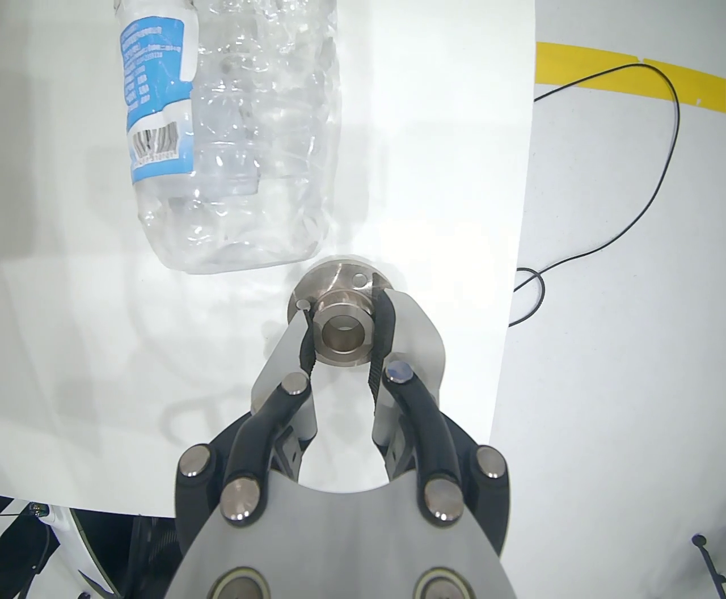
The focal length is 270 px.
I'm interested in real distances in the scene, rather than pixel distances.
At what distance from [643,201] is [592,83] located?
333 millimetres

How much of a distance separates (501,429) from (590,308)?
0.43 meters

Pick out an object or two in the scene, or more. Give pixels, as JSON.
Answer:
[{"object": "small metal flanged fitting", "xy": [341, 332]}, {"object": "black cable", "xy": [657, 190]}]

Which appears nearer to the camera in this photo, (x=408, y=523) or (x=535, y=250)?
(x=408, y=523)

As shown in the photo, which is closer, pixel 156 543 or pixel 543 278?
pixel 156 543

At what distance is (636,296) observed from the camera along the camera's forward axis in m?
0.73

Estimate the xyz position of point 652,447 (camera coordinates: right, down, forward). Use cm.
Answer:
(101.5, 49.0, 85.5)

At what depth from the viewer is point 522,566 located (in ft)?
3.03

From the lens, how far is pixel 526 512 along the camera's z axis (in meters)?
0.87

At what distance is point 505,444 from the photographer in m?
0.82

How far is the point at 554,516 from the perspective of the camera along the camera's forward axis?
0.88 metres

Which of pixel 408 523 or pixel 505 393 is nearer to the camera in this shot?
pixel 408 523

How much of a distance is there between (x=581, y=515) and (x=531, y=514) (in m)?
0.20

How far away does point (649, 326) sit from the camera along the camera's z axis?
2.478ft

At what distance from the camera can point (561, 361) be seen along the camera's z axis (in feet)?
2.52

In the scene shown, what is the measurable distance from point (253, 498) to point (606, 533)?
150.5 centimetres

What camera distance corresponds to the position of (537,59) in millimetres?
597

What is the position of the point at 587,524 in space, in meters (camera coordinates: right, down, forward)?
(0.823, 0.776, 0.901)
